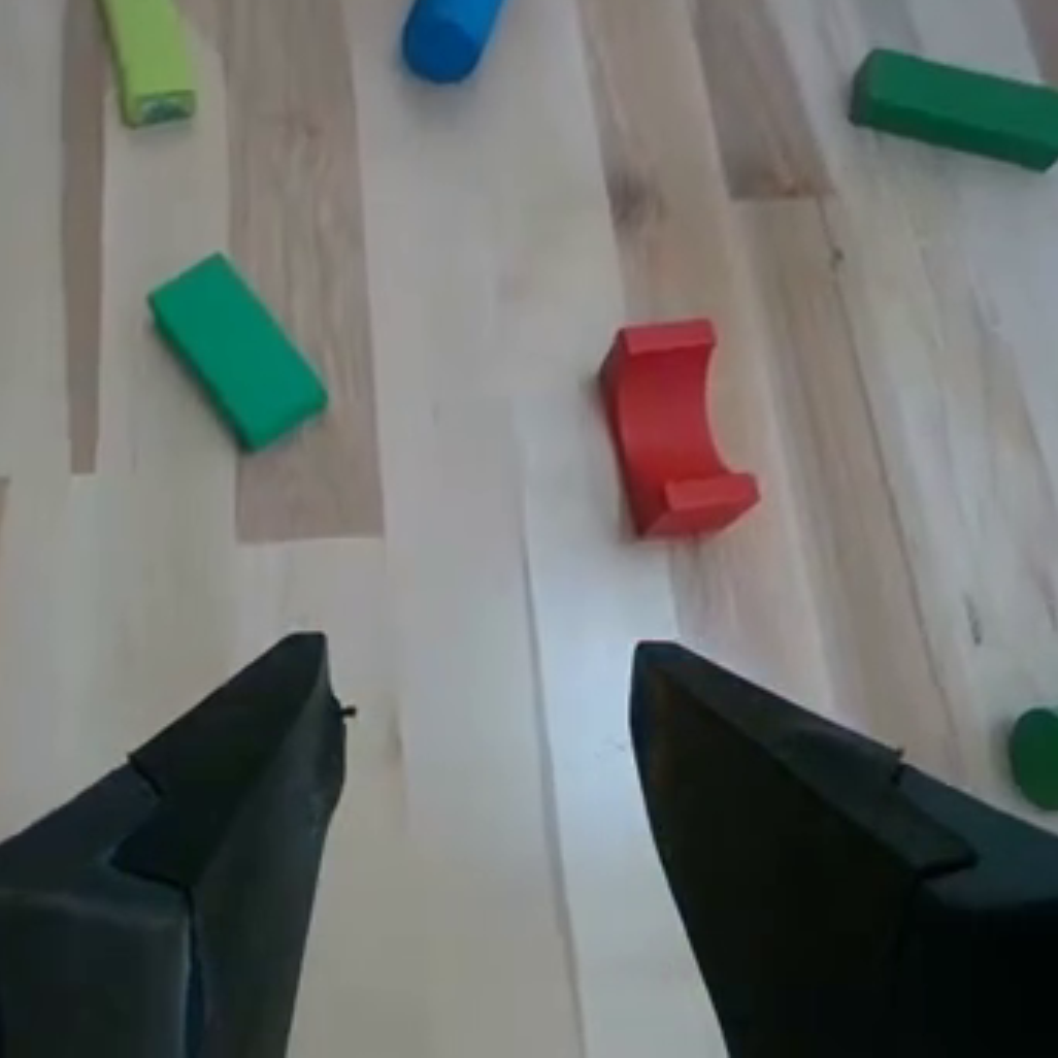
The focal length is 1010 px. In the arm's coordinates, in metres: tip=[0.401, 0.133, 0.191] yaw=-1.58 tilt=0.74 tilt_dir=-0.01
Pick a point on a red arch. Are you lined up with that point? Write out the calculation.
Red arch: at (672, 425)
Going straight down, the gripper lands at: (433, 815)
Error right in the image ≈ 0.076 m
Error up in the image ≈ 0.116 m
Image right, in the arm's axes = (cos(yaw), sin(yaw)) = (cos(-1.58), sin(-1.58)) = (-0.009, -1.000)
Image up, in the arm's axes = (-sin(yaw), cos(yaw)) = (1.000, -0.009)
Move = error right * image right + error up * image up = 0.076 * (-0.009, -1.000) + 0.116 * (1.000, -0.009) = (0.115, -0.077) m
Goal = tip + move = (0.401, 0.133) + (0.115, -0.077) = (0.516, 0.056) m
Distance to move = sqrt(0.115^2 + (-0.077)^2) = 0.138 m
Lined up (within 0.02 m)? 0.138 >= 0.02, so no
